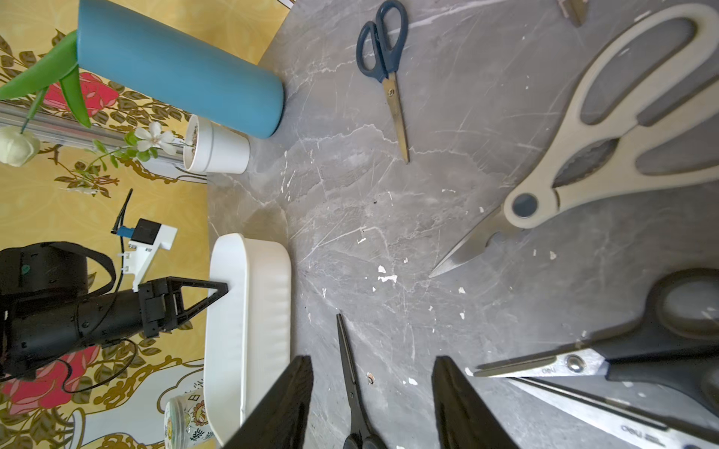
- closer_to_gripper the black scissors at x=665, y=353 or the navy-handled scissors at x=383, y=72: black scissors
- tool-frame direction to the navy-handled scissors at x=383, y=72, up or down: up
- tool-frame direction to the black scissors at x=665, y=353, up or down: down
